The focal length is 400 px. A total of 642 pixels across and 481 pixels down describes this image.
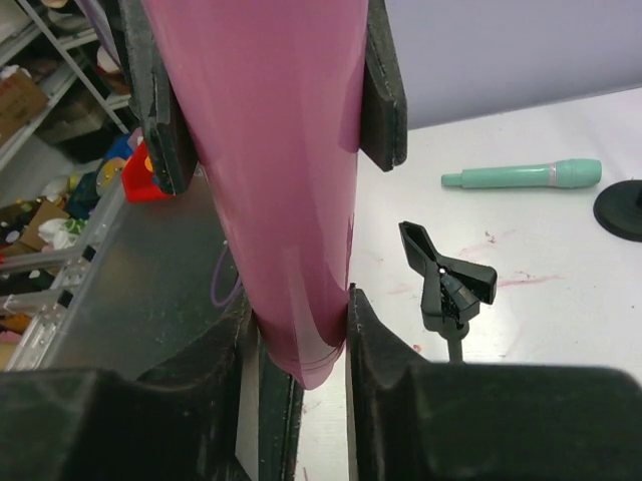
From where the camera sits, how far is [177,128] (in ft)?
0.218

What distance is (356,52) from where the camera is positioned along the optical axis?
0.211 feet

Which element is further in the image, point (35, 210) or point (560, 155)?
point (35, 210)

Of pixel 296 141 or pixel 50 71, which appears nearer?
pixel 296 141

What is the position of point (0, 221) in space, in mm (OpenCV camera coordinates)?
(-1603, -103, 1929)

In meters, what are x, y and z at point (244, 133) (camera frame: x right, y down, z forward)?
(-0.013, -0.018, 0.064)

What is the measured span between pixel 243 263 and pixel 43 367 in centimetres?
82.7

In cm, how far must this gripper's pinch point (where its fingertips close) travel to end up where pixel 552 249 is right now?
53.9

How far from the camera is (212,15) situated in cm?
5.2

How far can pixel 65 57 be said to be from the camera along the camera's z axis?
6.901ft

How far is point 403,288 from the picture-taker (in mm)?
602

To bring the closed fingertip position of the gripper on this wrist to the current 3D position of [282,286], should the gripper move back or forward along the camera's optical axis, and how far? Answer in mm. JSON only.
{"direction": "back", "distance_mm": 49}

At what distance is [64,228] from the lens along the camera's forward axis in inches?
67.79

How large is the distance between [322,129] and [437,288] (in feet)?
0.647

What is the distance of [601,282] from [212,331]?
57.9cm

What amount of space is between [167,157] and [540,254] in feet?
2.000

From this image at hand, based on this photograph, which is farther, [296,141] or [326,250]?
[326,250]

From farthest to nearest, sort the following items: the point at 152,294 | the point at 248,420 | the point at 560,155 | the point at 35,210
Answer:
the point at 35,210, the point at 152,294, the point at 560,155, the point at 248,420

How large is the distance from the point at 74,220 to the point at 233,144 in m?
2.033

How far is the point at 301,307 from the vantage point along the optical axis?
10.9 cm

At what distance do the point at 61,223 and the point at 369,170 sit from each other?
1.605 metres

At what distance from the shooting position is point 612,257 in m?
0.535

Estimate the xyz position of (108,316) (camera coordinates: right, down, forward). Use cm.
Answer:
(-41.1, 14.1, 74.8)

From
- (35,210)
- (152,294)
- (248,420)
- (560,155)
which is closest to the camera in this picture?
(248,420)

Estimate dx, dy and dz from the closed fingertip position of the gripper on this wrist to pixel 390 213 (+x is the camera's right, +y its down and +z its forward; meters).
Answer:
(0.125, -0.071, 0.551)

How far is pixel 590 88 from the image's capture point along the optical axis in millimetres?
772

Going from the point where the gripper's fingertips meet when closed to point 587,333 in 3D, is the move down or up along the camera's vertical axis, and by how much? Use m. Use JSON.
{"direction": "down", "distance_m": 0.093}
